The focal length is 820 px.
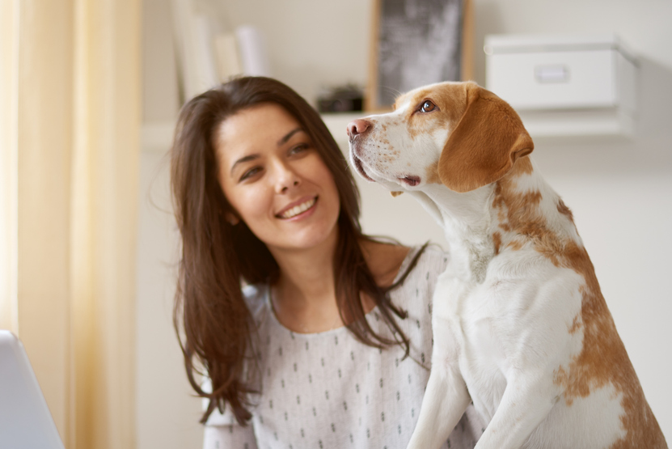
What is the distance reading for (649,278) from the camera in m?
2.39

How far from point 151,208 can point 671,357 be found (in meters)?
1.62

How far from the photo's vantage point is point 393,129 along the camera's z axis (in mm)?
1130

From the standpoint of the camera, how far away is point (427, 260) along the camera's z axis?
1.54m

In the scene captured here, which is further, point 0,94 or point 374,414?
point 0,94

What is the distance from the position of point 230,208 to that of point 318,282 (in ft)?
0.76

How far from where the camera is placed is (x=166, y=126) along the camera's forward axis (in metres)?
2.44

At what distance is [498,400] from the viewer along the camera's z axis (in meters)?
1.09

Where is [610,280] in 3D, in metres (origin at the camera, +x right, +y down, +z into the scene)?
(0.79, 0.16, 2.41)

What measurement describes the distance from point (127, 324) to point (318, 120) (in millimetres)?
841

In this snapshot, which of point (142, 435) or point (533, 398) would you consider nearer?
point (533, 398)

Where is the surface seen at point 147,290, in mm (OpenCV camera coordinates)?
(-620, 215, 2654)

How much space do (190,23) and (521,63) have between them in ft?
3.19

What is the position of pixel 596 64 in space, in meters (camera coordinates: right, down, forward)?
(0.66, -0.41, 2.16)

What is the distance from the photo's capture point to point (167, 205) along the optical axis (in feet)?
8.75

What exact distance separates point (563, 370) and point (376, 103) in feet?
4.91

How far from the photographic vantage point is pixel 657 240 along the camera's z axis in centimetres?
238

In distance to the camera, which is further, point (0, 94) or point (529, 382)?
point (0, 94)

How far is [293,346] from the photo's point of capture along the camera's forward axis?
1.54 m

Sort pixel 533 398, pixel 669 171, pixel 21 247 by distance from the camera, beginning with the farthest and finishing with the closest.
pixel 669 171 → pixel 21 247 → pixel 533 398

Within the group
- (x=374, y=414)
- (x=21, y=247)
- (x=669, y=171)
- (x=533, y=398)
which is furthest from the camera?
(x=669, y=171)

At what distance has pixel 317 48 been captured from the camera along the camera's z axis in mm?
2635

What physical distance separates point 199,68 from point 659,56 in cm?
131
